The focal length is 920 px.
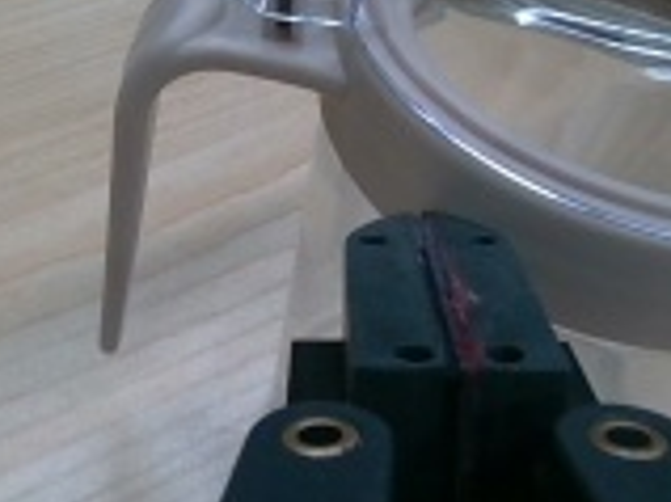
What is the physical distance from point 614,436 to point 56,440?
12.3 centimetres

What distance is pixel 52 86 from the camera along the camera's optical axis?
241 mm

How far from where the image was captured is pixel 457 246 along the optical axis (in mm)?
89

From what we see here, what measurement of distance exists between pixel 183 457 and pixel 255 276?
49mm

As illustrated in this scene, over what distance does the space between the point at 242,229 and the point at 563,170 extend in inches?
5.06

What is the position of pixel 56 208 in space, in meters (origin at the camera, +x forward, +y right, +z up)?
(0.211, -0.064, 0.010)

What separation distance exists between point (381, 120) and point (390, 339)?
0.97 inches

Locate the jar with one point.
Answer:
(664, 90)

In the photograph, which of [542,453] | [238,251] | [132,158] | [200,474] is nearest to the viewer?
[542,453]

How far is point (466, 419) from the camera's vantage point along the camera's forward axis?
3.06 inches

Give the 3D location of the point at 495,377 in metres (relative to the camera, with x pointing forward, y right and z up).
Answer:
(0.076, 0.013, -0.010)

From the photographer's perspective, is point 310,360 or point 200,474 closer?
point 310,360

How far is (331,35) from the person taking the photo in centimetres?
11.3

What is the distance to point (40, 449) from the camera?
0.169m

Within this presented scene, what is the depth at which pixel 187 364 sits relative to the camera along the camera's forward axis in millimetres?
187

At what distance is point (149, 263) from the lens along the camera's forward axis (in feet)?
0.671

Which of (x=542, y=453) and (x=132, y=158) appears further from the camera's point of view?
(x=132, y=158)

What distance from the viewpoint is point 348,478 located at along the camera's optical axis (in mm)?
68
